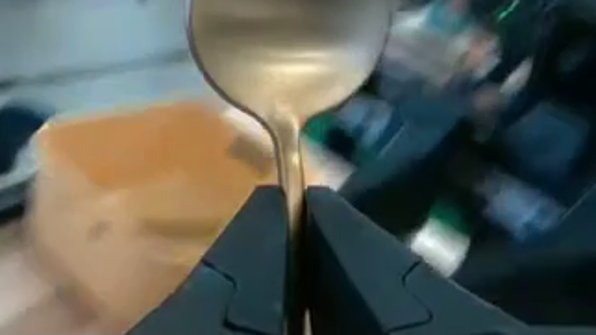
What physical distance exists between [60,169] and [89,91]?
2220mm

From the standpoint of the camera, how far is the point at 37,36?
2.648m

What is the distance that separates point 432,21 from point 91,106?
134.2 cm

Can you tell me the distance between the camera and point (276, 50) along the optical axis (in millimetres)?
117

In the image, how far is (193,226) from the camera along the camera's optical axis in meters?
0.488

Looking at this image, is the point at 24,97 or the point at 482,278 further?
the point at 24,97

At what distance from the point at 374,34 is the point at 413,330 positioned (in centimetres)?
7.1

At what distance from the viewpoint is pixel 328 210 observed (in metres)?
0.095

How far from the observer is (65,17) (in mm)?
2975

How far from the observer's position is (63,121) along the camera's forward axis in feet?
1.285

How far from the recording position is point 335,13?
11.9cm

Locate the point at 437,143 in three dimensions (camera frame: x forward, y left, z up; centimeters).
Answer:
(22.0, -4.9, 0.9)

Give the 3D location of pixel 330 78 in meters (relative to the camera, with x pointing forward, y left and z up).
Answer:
(0.116, -0.006, 0.017)

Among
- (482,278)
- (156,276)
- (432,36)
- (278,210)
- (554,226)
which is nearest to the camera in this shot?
(278,210)

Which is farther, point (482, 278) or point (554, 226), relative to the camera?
point (554, 226)

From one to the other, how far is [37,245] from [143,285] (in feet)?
0.291

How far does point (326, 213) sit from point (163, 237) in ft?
1.279

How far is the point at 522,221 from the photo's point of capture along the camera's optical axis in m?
0.215

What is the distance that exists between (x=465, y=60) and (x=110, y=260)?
4.622 feet

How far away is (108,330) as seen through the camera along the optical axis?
371 millimetres

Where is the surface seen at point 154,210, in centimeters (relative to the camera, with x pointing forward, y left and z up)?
(48.6, 11.8, -3.4)

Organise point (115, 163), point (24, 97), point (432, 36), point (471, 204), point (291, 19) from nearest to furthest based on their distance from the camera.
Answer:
point (291, 19), point (471, 204), point (115, 163), point (432, 36), point (24, 97)
